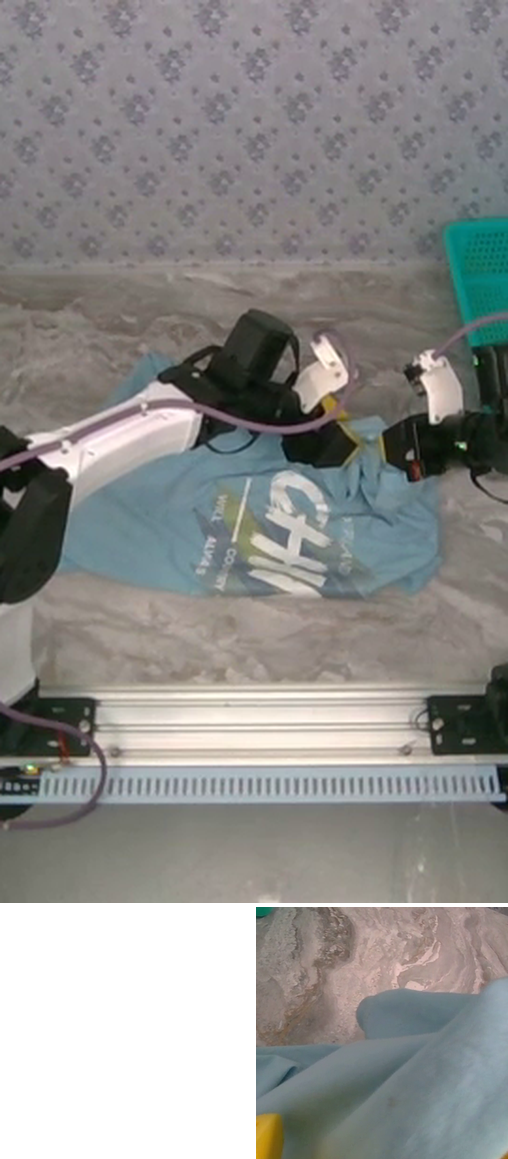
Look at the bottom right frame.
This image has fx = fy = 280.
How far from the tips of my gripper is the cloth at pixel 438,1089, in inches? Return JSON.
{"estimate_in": 1.7}
